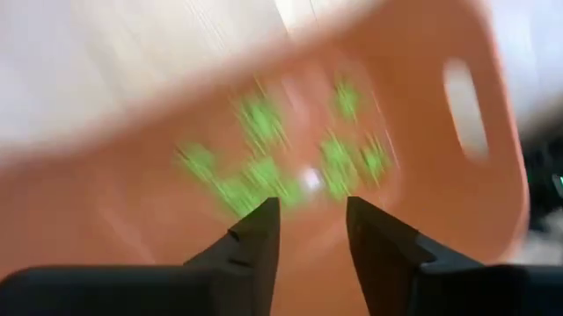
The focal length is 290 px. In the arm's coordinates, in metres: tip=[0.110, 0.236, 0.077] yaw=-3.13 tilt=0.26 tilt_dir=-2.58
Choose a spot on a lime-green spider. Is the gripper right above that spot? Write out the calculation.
Lime-green spider: at (347, 93)
Where the gripper would land: (268, 157)
Gap right in the picture ≈ 0.057 m
Gap up in the picture ≈ 0.043 m
Picture right, in the arm's axes = (cos(yaw), sin(yaw)) = (cos(-3.13), sin(-3.13)) = (-1.000, -0.012)
Picture up, in the arm's axes = (-sin(yaw), cos(yaw)) = (0.012, -1.000)
Move = gap right × picture right + gap up × picture up = 0.057 × (-1.000, -0.012) + 0.043 × (0.012, -1.000) = (-0.056, -0.044) m
New position = tip + move = (0.110, 0.236) + (-0.056, -0.044) = (0.054, 0.192) m
Distance to move = √((-0.056)² + (-0.044)²) = 0.071 m
Lined up (within 0.02 m)? 0.071 ≥ 0.02, so no
